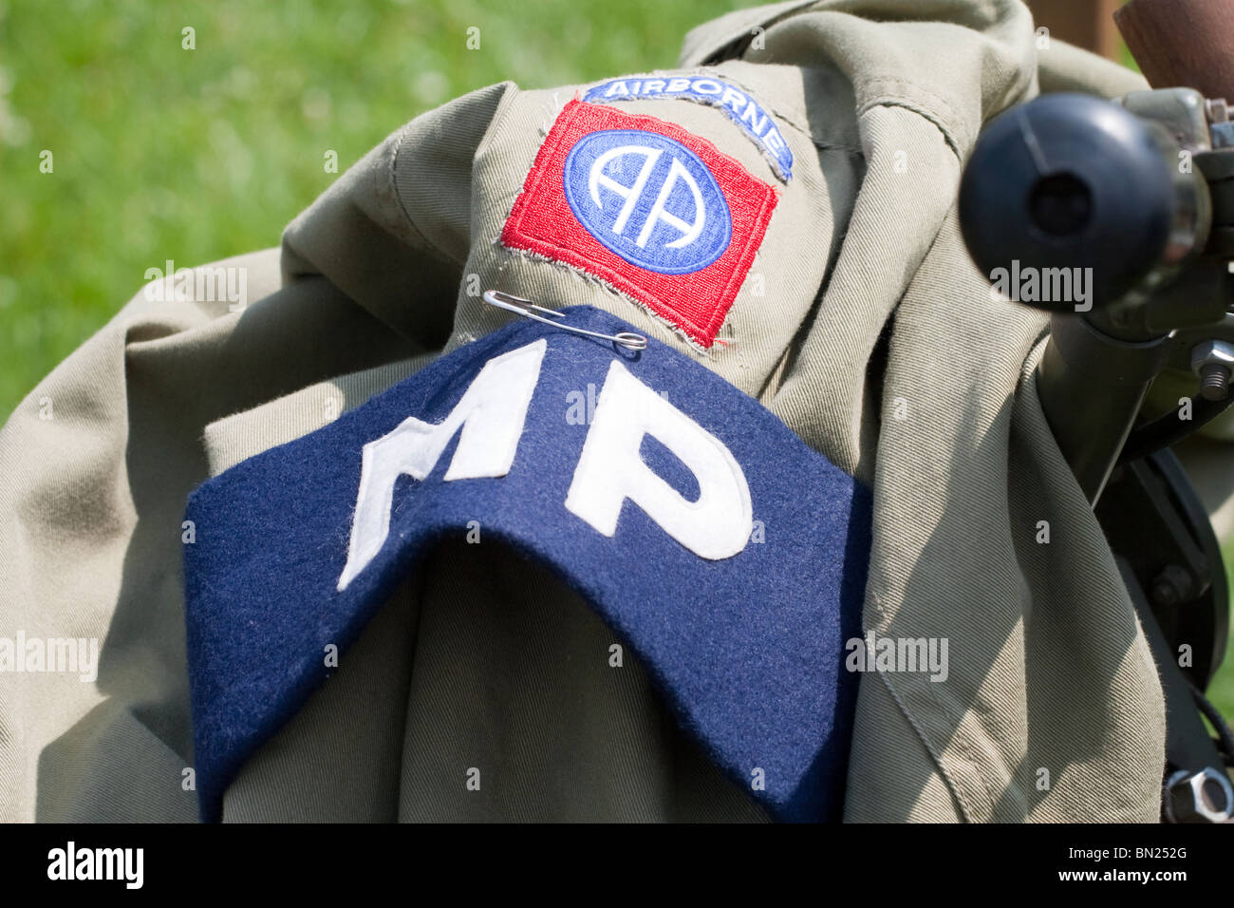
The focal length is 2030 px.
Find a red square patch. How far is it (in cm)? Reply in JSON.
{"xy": [645, 214], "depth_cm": 50.7}
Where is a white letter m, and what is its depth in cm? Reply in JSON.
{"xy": [430, 440], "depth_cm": 47.4}
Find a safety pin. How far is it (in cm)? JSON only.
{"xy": [530, 314], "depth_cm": 49.5}
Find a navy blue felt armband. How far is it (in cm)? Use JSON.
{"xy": [570, 504], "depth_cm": 45.0}
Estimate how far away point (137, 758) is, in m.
0.52
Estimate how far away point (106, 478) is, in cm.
57.1
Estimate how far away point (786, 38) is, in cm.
60.6
